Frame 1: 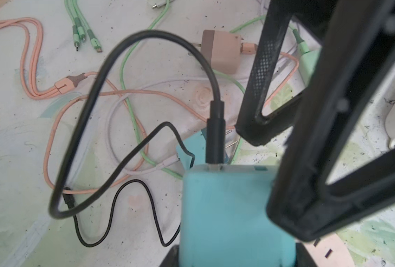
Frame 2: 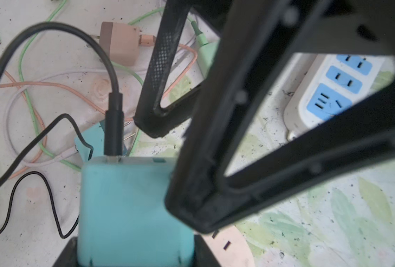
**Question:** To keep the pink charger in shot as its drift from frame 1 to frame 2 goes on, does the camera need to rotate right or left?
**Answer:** Left

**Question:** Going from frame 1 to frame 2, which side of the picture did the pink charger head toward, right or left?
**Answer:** Left

